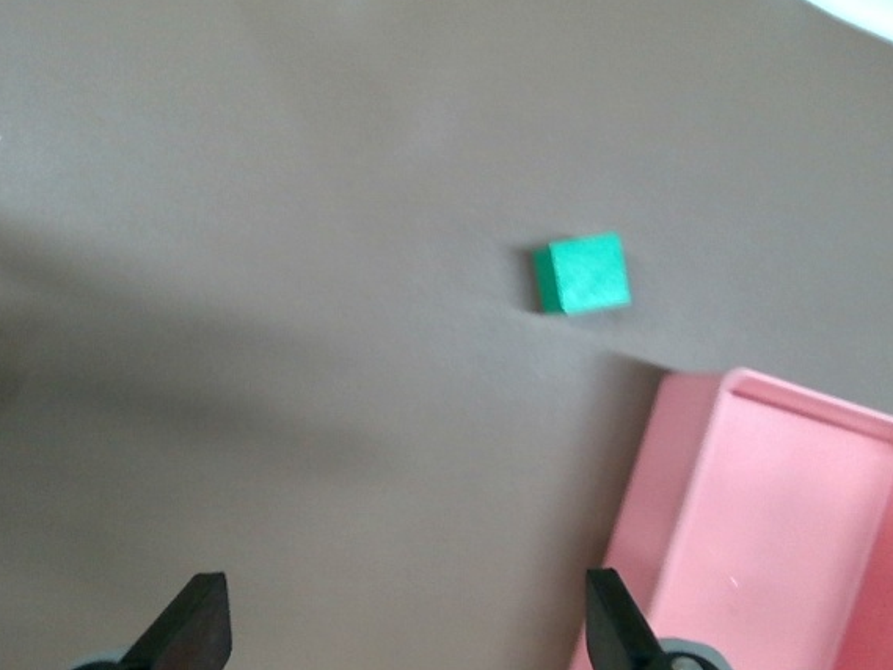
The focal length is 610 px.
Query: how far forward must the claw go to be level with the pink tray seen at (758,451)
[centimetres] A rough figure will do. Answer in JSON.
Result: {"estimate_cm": 32}
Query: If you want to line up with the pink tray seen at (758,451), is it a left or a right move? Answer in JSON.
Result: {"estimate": "right"}
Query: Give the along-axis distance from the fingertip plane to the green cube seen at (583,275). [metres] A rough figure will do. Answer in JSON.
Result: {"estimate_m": 0.26}
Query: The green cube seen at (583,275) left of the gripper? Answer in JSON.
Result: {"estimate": false}
